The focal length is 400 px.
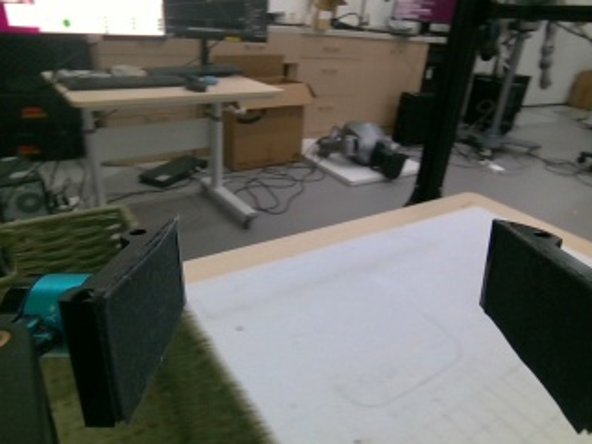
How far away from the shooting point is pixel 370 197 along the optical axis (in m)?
2.36

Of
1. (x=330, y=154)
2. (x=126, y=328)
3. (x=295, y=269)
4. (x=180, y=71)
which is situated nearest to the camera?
(x=126, y=328)

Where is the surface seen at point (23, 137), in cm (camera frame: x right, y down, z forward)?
(-161.6, -49.9, 235.5)

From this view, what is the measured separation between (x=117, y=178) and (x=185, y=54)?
0.81 meters

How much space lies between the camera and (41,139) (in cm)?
240.5

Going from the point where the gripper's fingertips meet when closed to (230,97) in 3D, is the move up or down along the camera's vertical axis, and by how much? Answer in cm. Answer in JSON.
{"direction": "up", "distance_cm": 48.6}

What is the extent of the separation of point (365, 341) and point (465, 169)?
9.324 ft

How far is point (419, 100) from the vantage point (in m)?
3.15

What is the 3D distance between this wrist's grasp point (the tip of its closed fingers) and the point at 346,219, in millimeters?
1990

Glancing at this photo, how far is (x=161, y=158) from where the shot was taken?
2.53 m

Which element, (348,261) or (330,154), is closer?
(348,261)

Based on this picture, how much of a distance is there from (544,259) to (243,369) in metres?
0.32

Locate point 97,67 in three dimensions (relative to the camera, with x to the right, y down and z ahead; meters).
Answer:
(-0.823, -0.640, 1.649)

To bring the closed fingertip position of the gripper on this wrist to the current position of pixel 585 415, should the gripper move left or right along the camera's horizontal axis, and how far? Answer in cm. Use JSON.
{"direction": "right", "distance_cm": 4.0}

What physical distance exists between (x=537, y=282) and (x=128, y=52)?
7.830ft

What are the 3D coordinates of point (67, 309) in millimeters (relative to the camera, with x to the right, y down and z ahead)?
(-36, 14, 63)

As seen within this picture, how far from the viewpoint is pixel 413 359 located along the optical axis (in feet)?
1.26

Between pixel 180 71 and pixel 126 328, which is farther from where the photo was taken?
pixel 180 71

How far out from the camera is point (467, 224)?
656 mm

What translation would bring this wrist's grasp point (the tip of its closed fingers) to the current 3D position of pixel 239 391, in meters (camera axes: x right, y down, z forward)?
(-0.036, 0.074, 0.078)

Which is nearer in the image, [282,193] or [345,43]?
[282,193]

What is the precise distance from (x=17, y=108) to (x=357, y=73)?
2312 millimetres

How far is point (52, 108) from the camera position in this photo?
2.36 meters

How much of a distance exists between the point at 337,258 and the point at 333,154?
240.2 cm

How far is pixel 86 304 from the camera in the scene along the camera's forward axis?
63 mm

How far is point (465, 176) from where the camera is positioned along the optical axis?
280.6 cm

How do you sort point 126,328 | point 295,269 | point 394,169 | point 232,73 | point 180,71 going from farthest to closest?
point 394,169 > point 232,73 > point 180,71 > point 295,269 > point 126,328
